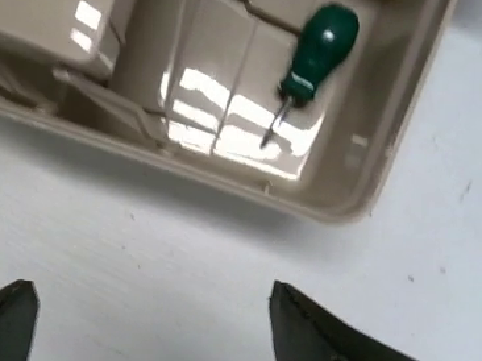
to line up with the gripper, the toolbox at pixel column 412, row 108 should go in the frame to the left.
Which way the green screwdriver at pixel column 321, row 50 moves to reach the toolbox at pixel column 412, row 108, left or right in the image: right.
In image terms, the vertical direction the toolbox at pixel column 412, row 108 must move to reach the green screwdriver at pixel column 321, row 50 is up.
